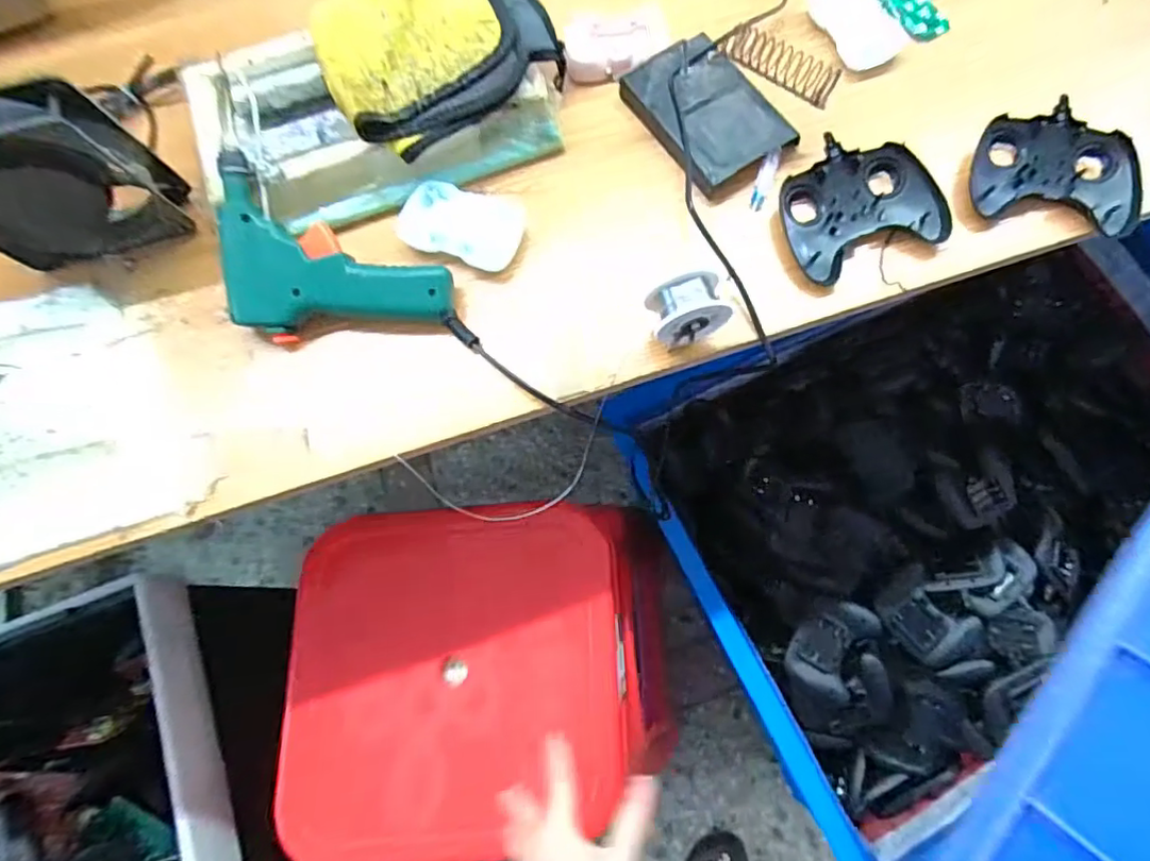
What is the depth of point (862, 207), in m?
0.469
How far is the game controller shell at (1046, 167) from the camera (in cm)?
49.1
